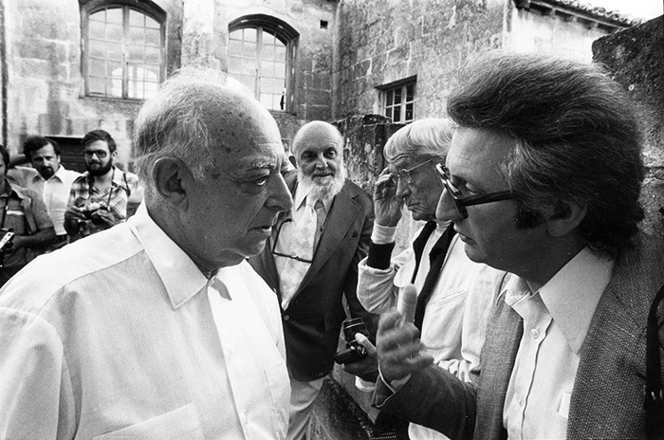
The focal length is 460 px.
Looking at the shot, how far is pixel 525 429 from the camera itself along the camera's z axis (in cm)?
121

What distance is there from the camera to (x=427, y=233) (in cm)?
224

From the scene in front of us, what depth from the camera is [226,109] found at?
4.53 ft

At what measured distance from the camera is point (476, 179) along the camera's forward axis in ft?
4.01

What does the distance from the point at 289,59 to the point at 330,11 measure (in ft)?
5.38

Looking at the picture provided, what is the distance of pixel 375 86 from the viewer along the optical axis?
35.1ft

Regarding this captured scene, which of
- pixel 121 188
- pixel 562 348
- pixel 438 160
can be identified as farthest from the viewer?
pixel 121 188

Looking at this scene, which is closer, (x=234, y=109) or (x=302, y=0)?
(x=234, y=109)

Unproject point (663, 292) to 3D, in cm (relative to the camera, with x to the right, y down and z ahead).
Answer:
(72, 16, 99)

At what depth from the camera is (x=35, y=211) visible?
13.9ft

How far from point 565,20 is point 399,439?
7.78 m

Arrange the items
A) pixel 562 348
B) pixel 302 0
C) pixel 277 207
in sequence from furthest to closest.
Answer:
1. pixel 302 0
2. pixel 277 207
3. pixel 562 348

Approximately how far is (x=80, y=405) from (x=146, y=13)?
1161 cm

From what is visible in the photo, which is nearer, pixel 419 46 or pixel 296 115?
pixel 419 46

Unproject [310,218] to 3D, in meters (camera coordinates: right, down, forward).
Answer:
(-0.15, -0.01, 3.25)

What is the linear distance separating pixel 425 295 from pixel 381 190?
2.59 ft

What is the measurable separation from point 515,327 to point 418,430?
0.84 meters

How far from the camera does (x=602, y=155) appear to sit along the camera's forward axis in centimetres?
111

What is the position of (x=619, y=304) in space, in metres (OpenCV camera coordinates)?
(0.66, 0.19, 1.04)

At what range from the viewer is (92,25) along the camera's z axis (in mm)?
10391

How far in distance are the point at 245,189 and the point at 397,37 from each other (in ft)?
30.7

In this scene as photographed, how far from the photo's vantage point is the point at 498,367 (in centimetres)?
133
